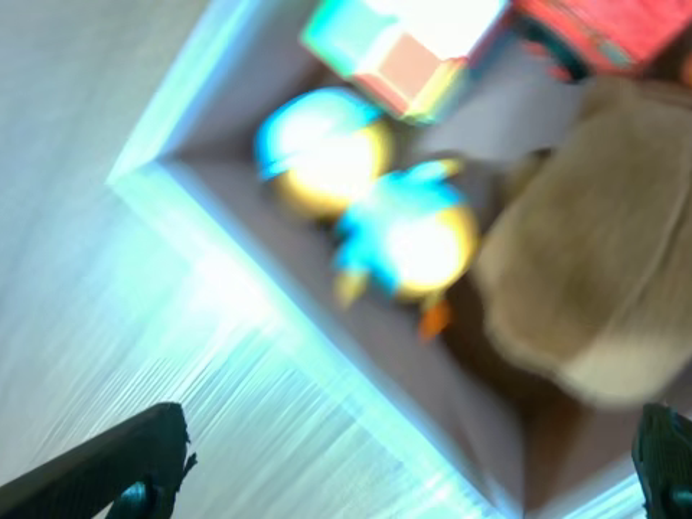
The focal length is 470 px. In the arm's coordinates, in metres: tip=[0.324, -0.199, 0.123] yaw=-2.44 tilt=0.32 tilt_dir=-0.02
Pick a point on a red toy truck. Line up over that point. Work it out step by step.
Red toy truck: at (616, 29)
Spot straight below the gripper: (478, 268)
Gap right in the picture ≈ 0.040 m
Gap up in the picture ≈ 0.086 m
Picture right, in the arm's axes = (cos(yaw), sin(yaw)) = (cos(-2.44), sin(-2.44)) = (-0.764, -0.645)
Picture up, in the arm's axes = (-sin(yaw), cos(yaw)) = (0.645, -0.764)
Move = gap right × picture right + gap up × picture up = 0.040 × (-0.764, -0.645) + 0.086 × (0.645, -0.764) = (0.025, -0.092) m
Target = tip + move = (0.324, -0.199) + (0.025, -0.092) = (0.349, -0.291) m
Distance to move = √(0.025² + (-0.092)²) = 0.095 m
Already lined up (within 0.02 m)? 0.095 ≥ 0.02, so no
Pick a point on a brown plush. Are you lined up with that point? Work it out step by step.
Brown plush: at (603, 268)
Spot straight below the gripper: (478, 268)
Gap right in the picture ≈ 0.043 m
Gap up in the picture ≈ 0.021 m
Picture right, in the arm's axes = (cos(yaw), sin(yaw)) = (cos(-2.44), sin(-2.44)) = (-0.764, -0.645)
Picture up, in the arm's axes = (-sin(yaw), cos(yaw)) = (0.645, -0.764)
Move = gap right × picture right + gap up × picture up = 0.043 × (-0.764, -0.645) + 0.021 × (0.645, -0.764) = (-0.019, -0.044) m
Target = tip + move = (0.324, -0.199) + (-0.019, -0.044) = (0.305, -0.243) m
Distance to move = √((-0.019)² + (-0.044)²) = 0.048 m
Lined up (within 0.02 m)? 0.048 ≥ 0.02, so no
